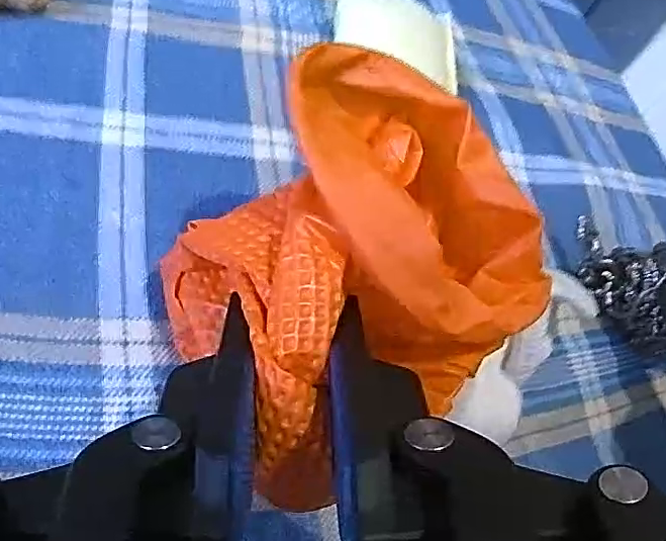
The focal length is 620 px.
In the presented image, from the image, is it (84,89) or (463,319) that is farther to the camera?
(84,89)

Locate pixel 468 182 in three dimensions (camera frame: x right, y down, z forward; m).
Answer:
(0.029, -0.018, 0.132)

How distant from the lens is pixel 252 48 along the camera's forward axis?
21.0 cm

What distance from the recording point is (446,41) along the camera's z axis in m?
0.23

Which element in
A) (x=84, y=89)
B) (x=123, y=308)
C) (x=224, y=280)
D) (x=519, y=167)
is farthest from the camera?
(x=519, y=167)

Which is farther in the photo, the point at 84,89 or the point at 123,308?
the point at 84,89

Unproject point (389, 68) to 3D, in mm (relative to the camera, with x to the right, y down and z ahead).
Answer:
(12, -42, 125)

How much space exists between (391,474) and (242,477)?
0.02m

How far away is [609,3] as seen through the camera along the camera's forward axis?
102.5cm

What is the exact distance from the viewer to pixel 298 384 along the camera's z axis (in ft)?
0.34

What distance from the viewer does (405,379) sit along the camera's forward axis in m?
0.10

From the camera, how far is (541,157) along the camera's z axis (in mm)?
259

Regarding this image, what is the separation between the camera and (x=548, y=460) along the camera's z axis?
0.602 ft

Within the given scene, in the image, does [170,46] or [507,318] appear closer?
[507,318]

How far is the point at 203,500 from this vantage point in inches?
2.98

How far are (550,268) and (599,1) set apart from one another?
992 millimetres

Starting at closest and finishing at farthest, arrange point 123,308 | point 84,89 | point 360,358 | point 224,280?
point 360,358 < point 224,280 < point 123,308 < point 84,89

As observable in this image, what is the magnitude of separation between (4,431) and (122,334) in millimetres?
38

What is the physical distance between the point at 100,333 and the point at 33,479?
68 millimetres

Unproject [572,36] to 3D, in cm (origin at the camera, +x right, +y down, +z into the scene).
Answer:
(15.2, -14.0, 34.9)

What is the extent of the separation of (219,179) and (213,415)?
0.339ft

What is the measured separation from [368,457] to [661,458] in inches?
7.04

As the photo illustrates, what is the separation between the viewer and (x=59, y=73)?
16.8 centimetres
